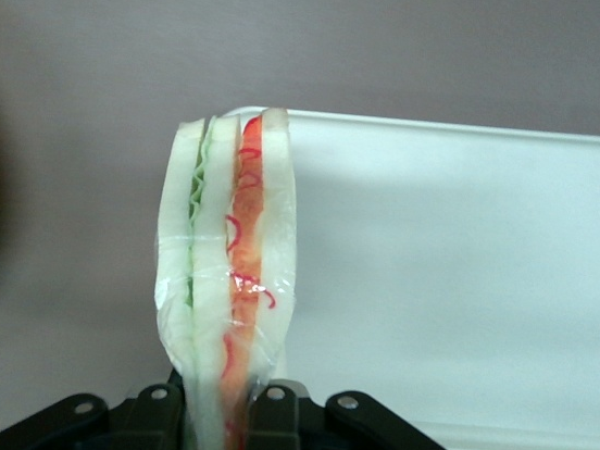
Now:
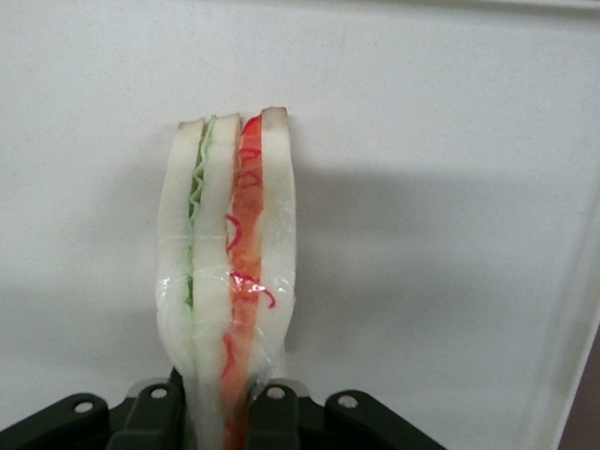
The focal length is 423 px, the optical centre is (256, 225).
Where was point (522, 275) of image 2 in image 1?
out of view
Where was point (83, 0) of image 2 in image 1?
[375, 134]
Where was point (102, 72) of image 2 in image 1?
[380, 176]
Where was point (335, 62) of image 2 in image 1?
[527, 173]
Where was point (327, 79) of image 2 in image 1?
[521, 183]
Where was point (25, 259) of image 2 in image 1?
[306, 290]
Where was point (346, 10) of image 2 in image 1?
[538, 142]
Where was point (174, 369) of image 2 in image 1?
on the gripper
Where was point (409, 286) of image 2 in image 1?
[558, 313]
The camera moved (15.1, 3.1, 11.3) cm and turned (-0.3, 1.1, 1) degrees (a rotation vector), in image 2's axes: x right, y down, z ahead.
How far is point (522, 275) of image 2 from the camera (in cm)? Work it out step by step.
In image 1: out of view, so can't triangulate
Estimated depth ≈ 21.7 cm
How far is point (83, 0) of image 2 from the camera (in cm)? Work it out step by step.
In image 1: (375, 134)
Lens distortion: small
Corrected for the turn = (375, 134) rotated by (0.3, -1.1, -1) degrees = (365, 130)
Shift in x = 365 - 83 = 282 px
Pixels from centre = 365 - 256 = 109 px
Depth = (focal length × move right - pixels from centre × move ahead) / shift = (423 × 15.1 - 109 × 11.3) / 282 = (6387.3 - 1231.7) / 282 = 5155.6 / 282 = 18.3 cm
